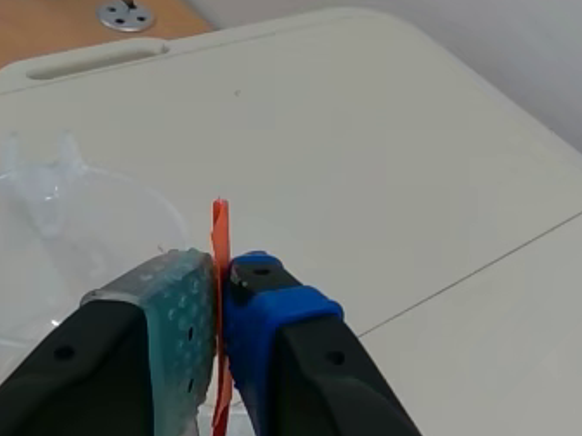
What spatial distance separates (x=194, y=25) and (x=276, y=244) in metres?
0.646

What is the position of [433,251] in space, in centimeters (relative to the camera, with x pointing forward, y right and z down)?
(41.1, 8.6, 2.1)

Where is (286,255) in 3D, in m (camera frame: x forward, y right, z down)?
(0.387, -0.003, 0.022)

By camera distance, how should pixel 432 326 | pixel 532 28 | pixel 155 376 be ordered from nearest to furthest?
pixel 155 376, pixel 432 326, pixel 532 28

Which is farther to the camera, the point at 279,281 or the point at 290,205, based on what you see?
the point at 290,205

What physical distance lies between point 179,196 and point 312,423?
12.89 inches

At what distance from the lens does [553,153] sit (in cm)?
51.1

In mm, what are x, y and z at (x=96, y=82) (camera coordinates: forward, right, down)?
(455, -129, -90)

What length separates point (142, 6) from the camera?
96.2 cm

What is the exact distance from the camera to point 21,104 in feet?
1.394

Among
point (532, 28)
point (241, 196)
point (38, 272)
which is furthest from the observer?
point (532, 28)

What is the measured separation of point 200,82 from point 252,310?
0.393m

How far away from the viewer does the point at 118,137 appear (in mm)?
424

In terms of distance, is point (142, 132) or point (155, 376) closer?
point (155, 376)

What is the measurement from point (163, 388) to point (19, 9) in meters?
0.909

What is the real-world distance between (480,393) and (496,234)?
0.124 meters

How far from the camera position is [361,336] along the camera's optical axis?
1.170 feet

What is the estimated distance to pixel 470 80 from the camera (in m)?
0.559

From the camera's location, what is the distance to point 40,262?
31.1 centimetres

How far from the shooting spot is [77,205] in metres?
0.291

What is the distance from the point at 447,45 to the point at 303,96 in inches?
9.44

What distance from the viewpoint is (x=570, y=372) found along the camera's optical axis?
36.7 cm

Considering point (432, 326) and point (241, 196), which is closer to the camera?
point (432, 326)
